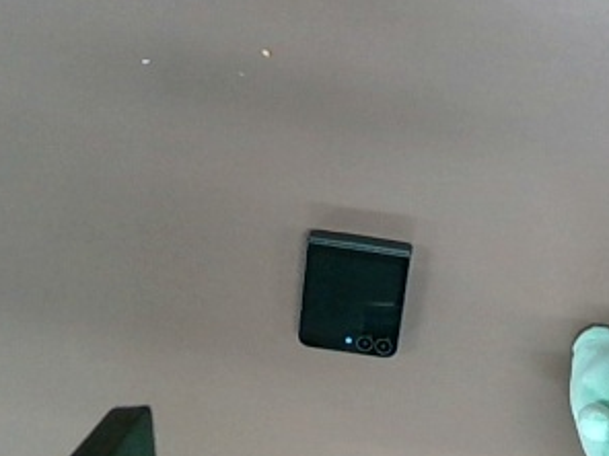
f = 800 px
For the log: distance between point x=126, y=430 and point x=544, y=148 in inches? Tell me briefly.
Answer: Around 16 inches.
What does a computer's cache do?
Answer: A cache keeps often-used data close at hand so it can be reached faster.
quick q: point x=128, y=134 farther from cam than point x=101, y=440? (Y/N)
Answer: Y
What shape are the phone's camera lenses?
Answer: The phone's camera lenses are round.
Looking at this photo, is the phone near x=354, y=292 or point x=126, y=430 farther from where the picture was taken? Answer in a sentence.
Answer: The phone near x=354, y=292 is farther.
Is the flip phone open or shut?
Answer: The flip phone is folded shut.
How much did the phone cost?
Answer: I can't tell the phone's price from a photo.
